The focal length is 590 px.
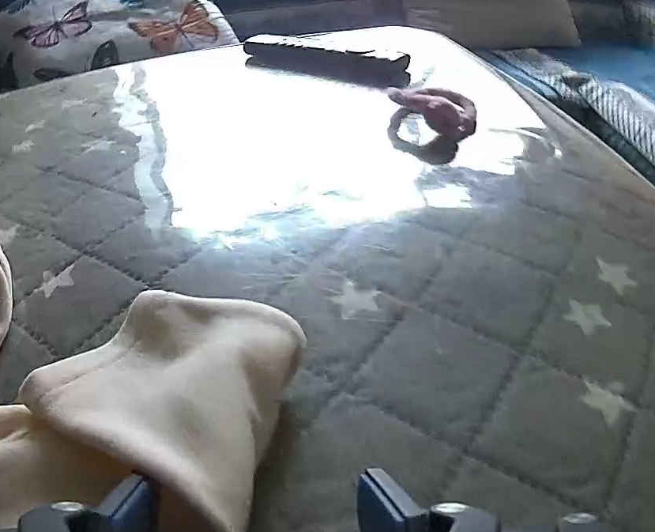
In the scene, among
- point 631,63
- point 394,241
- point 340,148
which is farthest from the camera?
point 631,63

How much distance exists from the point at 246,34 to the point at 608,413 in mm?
1773

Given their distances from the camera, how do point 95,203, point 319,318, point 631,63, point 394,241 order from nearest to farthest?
point 319,318 → point 394,241 → point 95,203 → point 631,63

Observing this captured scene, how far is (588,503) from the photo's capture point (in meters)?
0.166

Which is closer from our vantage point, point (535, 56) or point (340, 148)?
point (340, 148)

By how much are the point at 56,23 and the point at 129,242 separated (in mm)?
1405

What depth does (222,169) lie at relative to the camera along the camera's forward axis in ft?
1.160

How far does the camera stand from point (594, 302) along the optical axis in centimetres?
24.6

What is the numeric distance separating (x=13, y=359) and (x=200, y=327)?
0.353 ft

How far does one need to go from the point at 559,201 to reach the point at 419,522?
10.11 inches

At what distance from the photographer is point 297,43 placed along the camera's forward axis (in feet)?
1.713

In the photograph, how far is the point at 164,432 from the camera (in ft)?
0.451

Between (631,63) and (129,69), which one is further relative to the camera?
(631,63)

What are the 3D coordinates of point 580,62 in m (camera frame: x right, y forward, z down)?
(0.776, 1.605, -0.632)

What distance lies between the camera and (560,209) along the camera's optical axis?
0.309 meters

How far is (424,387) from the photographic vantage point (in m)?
0.208

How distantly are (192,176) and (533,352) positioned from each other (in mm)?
223

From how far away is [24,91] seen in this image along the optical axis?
0.538 m

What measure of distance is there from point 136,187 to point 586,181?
0.893 feet

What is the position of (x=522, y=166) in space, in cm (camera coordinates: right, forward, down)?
(12.1, 34.9, -6.3)

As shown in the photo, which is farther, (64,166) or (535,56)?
(535,56)

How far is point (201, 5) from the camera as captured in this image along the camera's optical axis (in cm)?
151.5

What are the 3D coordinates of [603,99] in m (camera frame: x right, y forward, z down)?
(0.712, 1.357, -0.438)
